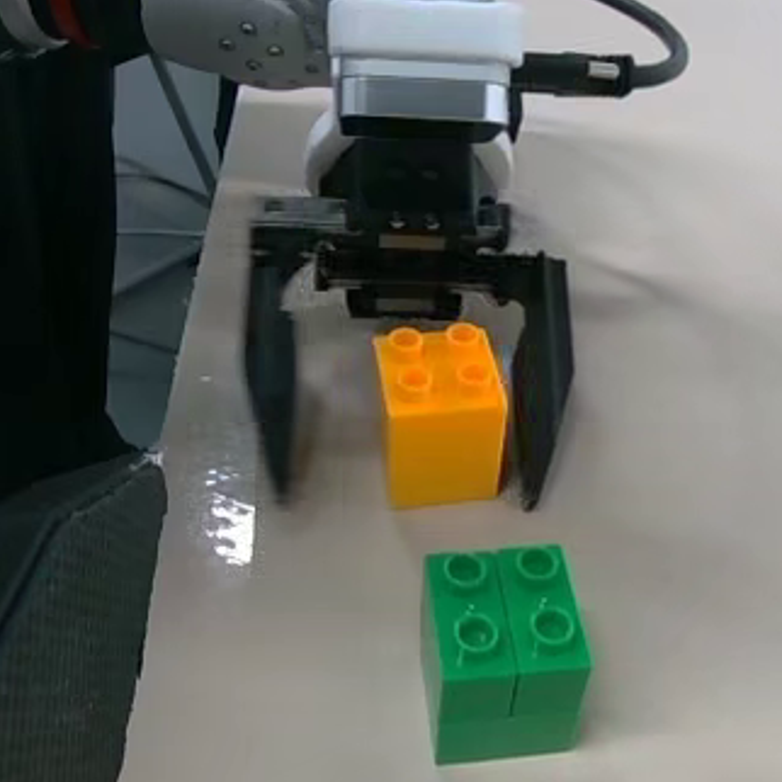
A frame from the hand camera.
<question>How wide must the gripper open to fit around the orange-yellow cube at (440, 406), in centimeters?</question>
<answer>Around 3.2 centimeters, I'd say.</answer>
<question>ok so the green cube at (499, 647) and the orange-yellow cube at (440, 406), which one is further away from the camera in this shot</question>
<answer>That would be the orange-yellow cube.</answer>
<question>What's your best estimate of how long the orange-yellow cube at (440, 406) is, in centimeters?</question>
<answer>4.7 centimeters end to end.</answer>
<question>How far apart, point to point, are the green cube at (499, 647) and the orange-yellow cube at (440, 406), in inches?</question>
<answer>I'd say 2.7 inches.</answer>
